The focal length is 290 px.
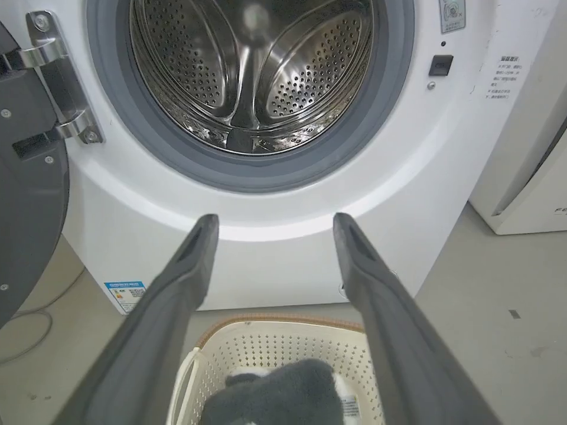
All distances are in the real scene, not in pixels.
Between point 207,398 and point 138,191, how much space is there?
12.63 inches

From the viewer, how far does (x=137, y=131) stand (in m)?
0.351

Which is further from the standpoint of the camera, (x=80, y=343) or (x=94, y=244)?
(x=80, y=343)

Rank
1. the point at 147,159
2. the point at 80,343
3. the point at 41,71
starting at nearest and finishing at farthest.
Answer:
1. the point at 41,71
2. the point at 147,159
3. the point at 80,343

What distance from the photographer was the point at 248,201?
0.435m

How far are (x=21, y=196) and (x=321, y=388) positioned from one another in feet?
1.391

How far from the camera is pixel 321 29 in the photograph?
0.634 m

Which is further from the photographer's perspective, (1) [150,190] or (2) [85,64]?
(1) [150,190]

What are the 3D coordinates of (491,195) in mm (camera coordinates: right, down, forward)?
(560, -45, 771)

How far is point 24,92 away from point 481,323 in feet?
2.665

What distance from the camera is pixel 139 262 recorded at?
482 mm

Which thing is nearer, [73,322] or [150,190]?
[150,190]

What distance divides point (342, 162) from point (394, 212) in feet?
0.389

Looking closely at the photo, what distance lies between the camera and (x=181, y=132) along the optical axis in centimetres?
43.3

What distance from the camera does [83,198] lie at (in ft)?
1.278

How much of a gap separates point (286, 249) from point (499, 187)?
627 millimetres

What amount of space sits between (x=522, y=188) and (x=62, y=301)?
1.133 m

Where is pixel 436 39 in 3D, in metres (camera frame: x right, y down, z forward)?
(0.163, -0.185, 0.299)

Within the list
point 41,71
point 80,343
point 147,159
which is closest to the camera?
point 41,71

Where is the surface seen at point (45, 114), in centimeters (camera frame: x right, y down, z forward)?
(-24.0, -9.8, 28.0)

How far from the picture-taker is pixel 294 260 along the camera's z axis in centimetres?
49.7

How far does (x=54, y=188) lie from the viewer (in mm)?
312

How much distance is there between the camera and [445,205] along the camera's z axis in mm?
433
